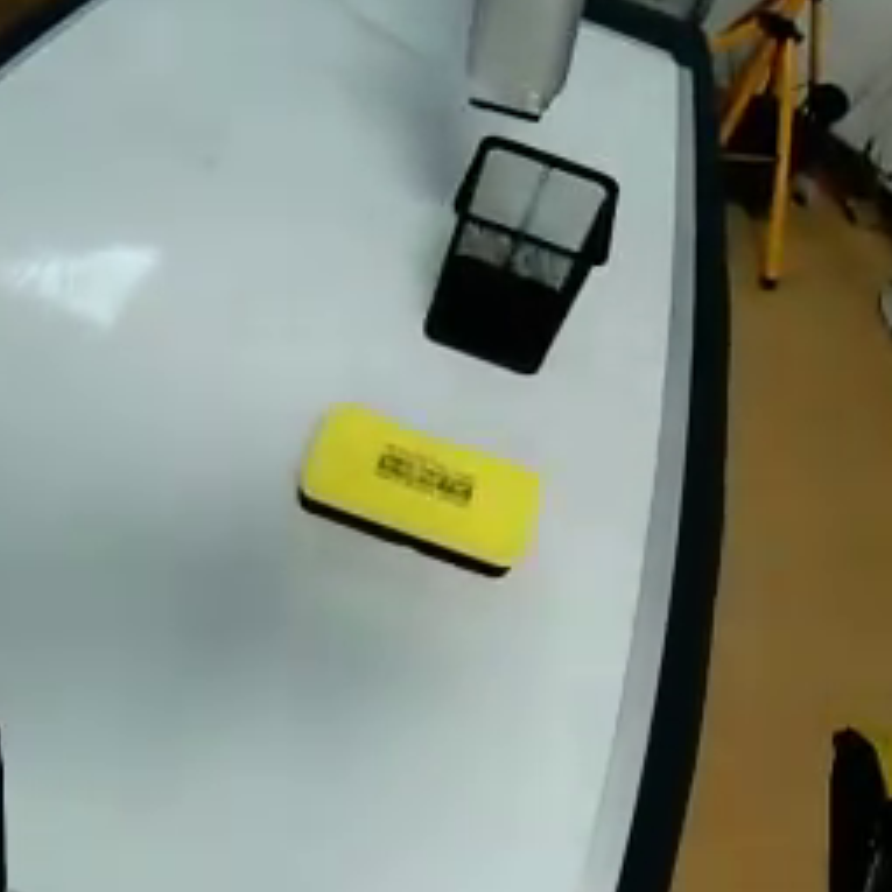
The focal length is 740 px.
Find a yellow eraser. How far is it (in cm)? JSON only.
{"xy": [425, 491], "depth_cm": 34.0}
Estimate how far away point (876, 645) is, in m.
1.249
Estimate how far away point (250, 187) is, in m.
0.468
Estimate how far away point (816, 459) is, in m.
1.485
